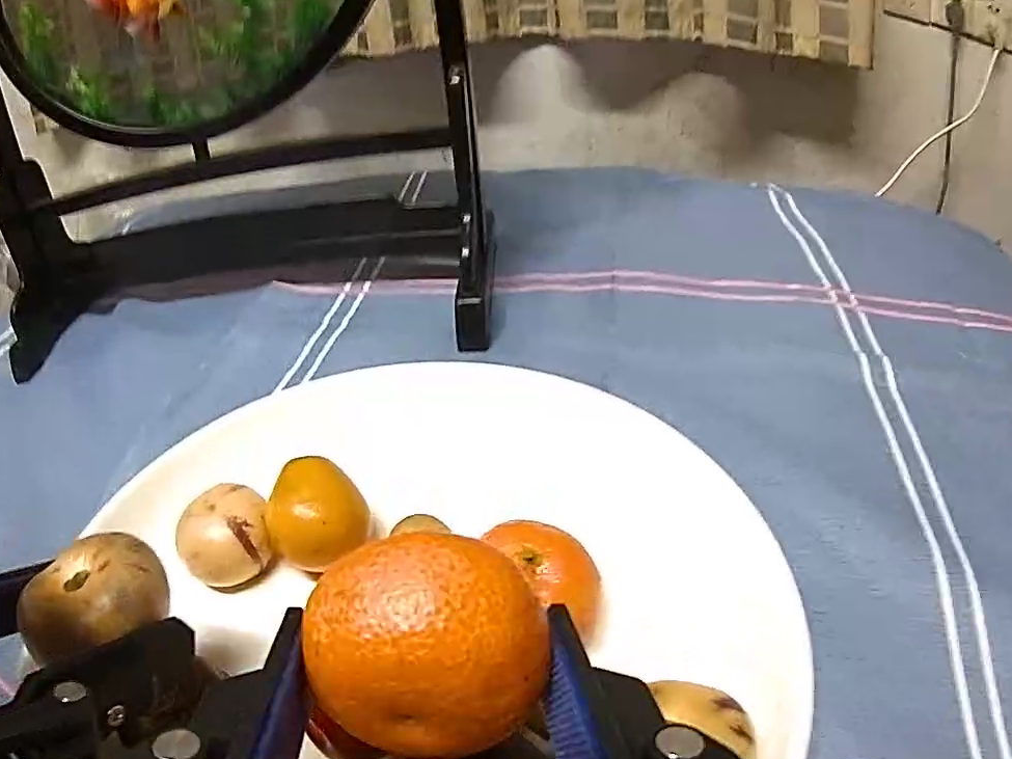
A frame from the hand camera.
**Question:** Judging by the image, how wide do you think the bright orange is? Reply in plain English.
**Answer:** Roughly 40 mm.

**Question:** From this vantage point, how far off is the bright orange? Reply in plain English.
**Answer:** It's 92 mm away.

